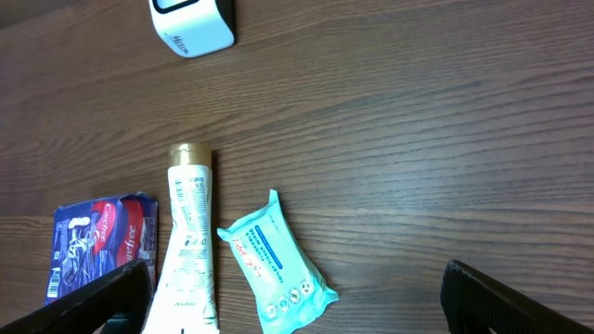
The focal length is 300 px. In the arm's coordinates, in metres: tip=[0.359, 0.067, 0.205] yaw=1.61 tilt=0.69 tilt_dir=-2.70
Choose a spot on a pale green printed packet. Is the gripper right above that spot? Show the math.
Pale green printed packet: at (293, 293)
Going straight down, the gripper lands at: (363, 243)
Error right in the image ≈ -0.063 m
Error up in the image ≈ -0.046 m
Image right, in the arm's axes = (cos(yaw), sin(yaw)) = (cos(1.61), sin(1.61)) = (-0.039, 0.999)
Image up, in the arm's axes = (-sin(yaw), cos(yaw)) = (-0.999, -0.039)
Move = error right * image right + error up * image up = -0.063 * (-0.039, 0.999) + (-0.046) * (-0.999, -0.039) = (0.048, -0.061) m
Target = tip + move = (0.359, 0.067) + (0.048, -0.061) = (0.407, 0.006) m
Distance to move = sqrt(0.048^2 + (-0.061)^2) = 0.078 m
Lined up (within 0.02 m)? 0.078 >= 0.02, so no
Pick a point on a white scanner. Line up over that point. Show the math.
White scanner: at (192, 22)
Going straight down, the gripper lands at: (363, 243)
Error right in the image ≈ -0.182 m
Error up in the image ≈ 0.250 m
Image right, in the arm's axes = (cos(yaw), sin(yaw)) = (cos(1.61), sin(1.61)) = (-0.039, 0.999)
Image up, in the arm's axes = (-sin(yaw), cos(yaw)) = (-0.999, -0.039)
Move = error right * image right + error up * image up = -0.182 * (-0.039, 0.999) + 0.250 * (-0.999, -0.039) = (-0.243, -0.192) m
Target = tip + move = (0.359, 0.067) + (-0.243, -0.192) = (0.116, -0.125) m
Distance to move = sqrt((-0.243)^2 + (-0.192)^2) = 0.310 m
Lined up already (within 0.02 m)? 0.310 >= 0.02, so no
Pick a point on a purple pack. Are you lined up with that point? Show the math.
Purple pack: at (104, 226)
Going straight down, the gripper lands at: (363, 243)
Error right in the image ≈ -0.272 m
Error up in the image ≈ 0.014 m
Image right, in the arm's axes = (cos(yaw), sin(yaw)) = (cos(1.61), sin(1.61)) = (-0.039, 0.999)
Image up, in the arm's axes = (-sin(yaw), cos(yaw)) = (-0.999, -0.039)
Move = error right * image right + error up * image up = -0.272 * (-0.039, 0.999) + 0.014 * (-0.999, -0.039) = (-0.003, -0.272) m
Target = tip + move = (0.359, 0.067) + (-0.003, -0.272) = (0.356, -0.205) m
Distance to move = sqrt((-0.003)^2 + (-0.272)^2) = 0.272 m
Lined up (within 0.02 m)? 0.272 >= 0.02, so no
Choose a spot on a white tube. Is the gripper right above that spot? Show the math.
White tube: at (182, 314)
Going straight down, the gripper lands at: (363, 243)
Error right in the image ≈ -0.183 m
Error up in the image ≈ -0.075 m
Image right, in the arm's axes = (cos(yaw), sin(yaw)) = (cos(1.61), sin(1.61)) = (-0.039, 0.999)
Image up, in the arm's axes = (-sin(yaw), cos(yaw)) = (-0.999, -0.039)
Move = error right * image right + error up * image up = -0.183 * (-0.039, 0.999) + (-0.075) * (-0.999, -0.039) = (0.082, -0.180) m
Target = tip + move = (0.359, 0.067) + (0.082, -0.180) = (0.441, -0.113) m
Distance to move = sqrt(0.082^2 + (-0.180)^2) = 0.198 m
Lined up (within 0.02 m)? 0.198 >= 0.02, so no
